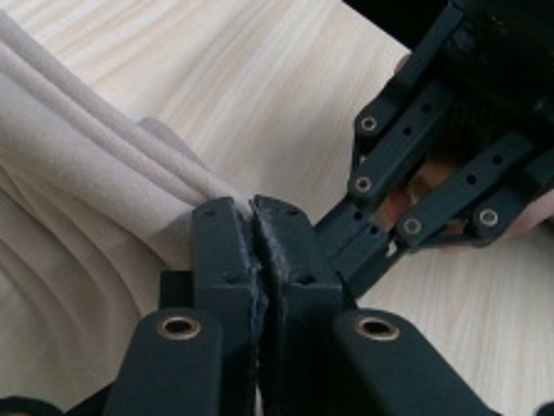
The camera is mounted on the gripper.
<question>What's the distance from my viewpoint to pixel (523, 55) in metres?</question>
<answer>0.177 meters</answer>
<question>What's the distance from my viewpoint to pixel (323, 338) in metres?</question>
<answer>0.079 meters</answer>
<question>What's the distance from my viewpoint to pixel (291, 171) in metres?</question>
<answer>0.254 meters</answer>
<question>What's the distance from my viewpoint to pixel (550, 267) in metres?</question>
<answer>0.317 meters</answer>
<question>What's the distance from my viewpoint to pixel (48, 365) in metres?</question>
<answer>0.148 meters</answer>
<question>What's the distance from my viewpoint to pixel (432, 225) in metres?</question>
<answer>0.179 meters</answer>
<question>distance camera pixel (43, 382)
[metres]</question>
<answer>0.145 meters</answer>
